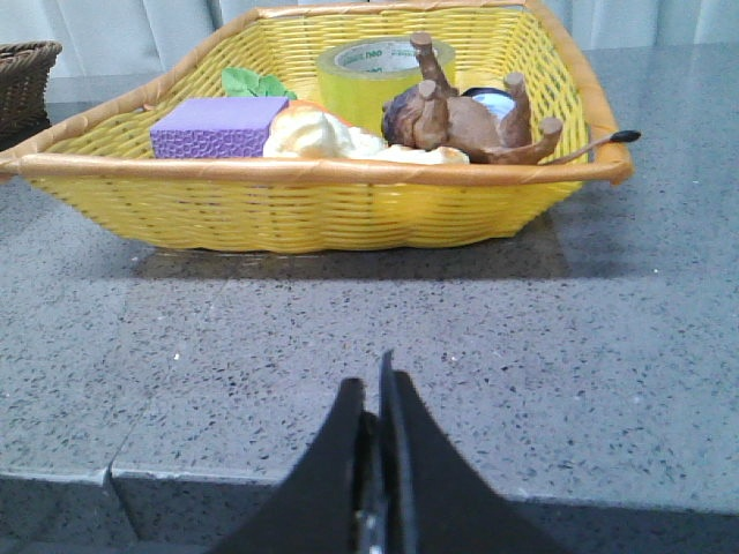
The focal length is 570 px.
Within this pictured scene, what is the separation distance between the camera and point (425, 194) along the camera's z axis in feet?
0.813

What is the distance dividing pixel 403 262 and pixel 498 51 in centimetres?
33.8

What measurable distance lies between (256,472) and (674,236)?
241 mm

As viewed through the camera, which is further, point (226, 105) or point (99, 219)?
point (226, 105)

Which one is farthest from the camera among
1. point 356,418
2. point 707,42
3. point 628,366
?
point 707,42

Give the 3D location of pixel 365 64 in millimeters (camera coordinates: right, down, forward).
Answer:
(0, -172, 492)

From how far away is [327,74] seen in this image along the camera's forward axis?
0.435 metres

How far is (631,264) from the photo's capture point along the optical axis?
28.0cm

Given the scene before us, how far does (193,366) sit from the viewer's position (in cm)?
23.9

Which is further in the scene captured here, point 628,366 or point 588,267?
point 588,267

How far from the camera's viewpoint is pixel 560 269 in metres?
0.280

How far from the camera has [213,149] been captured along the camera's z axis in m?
0.282

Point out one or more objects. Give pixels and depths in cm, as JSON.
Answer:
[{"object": "yellow basket", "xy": [346, 214], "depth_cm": 26.2}, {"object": "green leaf", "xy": [249, 81], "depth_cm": 40.4}, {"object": "purple sponge", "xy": [215, 125], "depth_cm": 28.2}, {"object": "brown toy animal", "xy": [461, 115], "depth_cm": 28.0}, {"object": "tape", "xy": [373, 76], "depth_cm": 41.9}, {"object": "grey stone table", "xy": [647, 345], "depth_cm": 22.9}]

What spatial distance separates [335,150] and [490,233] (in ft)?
0.305

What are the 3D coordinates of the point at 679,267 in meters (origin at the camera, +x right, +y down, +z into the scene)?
(0.150, 0.002, 0.275)

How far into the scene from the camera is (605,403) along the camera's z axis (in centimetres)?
20.4

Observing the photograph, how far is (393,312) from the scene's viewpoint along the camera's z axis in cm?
26.1

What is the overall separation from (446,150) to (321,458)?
8.09 inches
